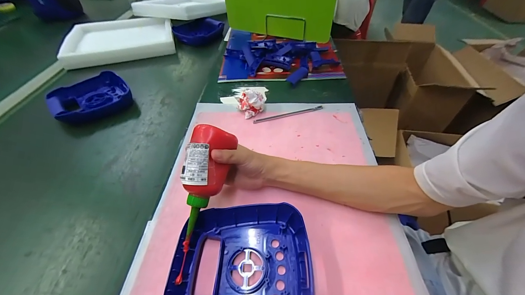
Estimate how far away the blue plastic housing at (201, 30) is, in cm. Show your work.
Edges: (174, 36), (224, 22)
Physical size ≈ 19.9 cm
Size in the image = √((224 - 174)² + (36 - 22)²) = 52 px
Focal length ≈ 220 px
Depth = focal length · physical size / size in the image = 220 · 19.9 / 52 = 84.2 cm
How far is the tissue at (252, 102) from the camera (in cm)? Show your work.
Edges: (248, 88), (248, 118)
Physical size ≈ 7.2 cm
Size in the image = 118 - 88 = 30 px
Depth = focal length · physical size / size in the image = 220 · 7.2 / 30 = 52.8 cm
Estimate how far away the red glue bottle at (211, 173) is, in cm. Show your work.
Edges: (218, 127), (191, 206)
Physical size ≈ 11.7 cm
Size in the image = √((218 - 191)² + (206 - 127)²) = 83 px
Depth = focal length · physical size / size in the image = 220 · 11.7 / 83 = 31.0 cm
